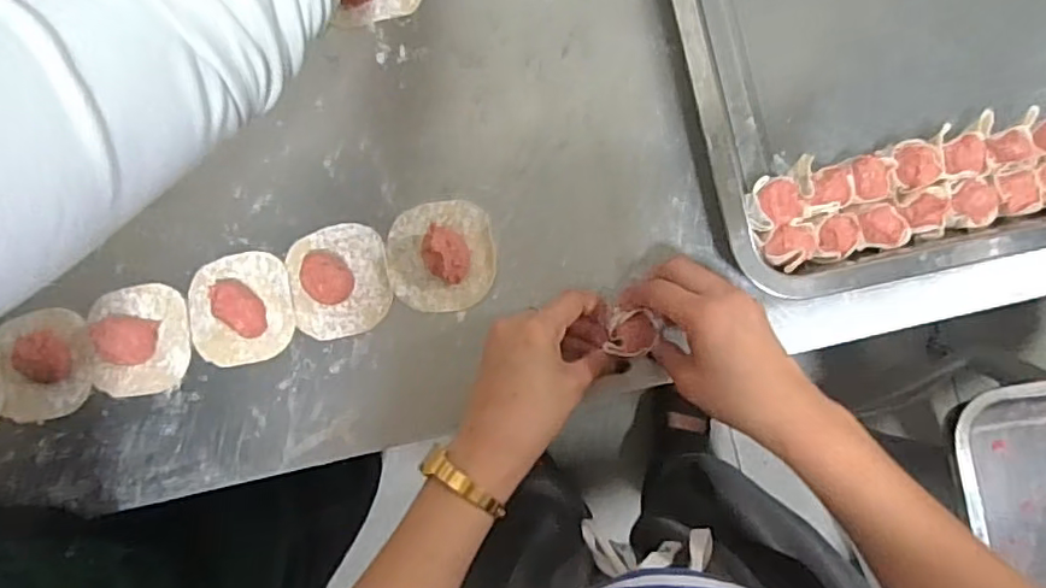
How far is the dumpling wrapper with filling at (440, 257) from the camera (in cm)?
48.4
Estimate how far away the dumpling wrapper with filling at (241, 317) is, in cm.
49.3
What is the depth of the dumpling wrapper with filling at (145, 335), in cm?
49.5
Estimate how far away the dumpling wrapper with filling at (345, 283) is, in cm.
48.9
